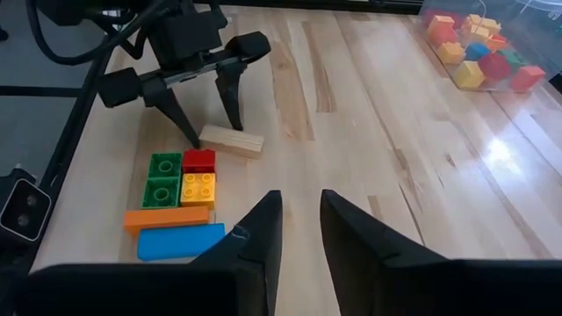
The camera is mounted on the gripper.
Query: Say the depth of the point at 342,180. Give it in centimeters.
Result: Roughly 32.9cm.
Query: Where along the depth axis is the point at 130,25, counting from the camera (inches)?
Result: Roughly 10.2in.
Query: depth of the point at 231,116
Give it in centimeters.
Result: Roughly 33.8cm.
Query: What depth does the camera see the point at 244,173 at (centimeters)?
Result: Roughly 31.9cm.
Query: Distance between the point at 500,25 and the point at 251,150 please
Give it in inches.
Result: Roughly 15.6in.
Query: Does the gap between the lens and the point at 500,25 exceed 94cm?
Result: No.
